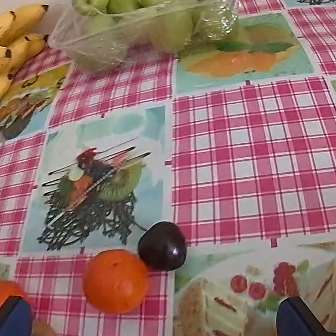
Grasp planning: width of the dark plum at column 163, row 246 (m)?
My estimate is 0.03 metres.
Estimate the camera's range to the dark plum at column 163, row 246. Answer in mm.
Around 166 millimetres.
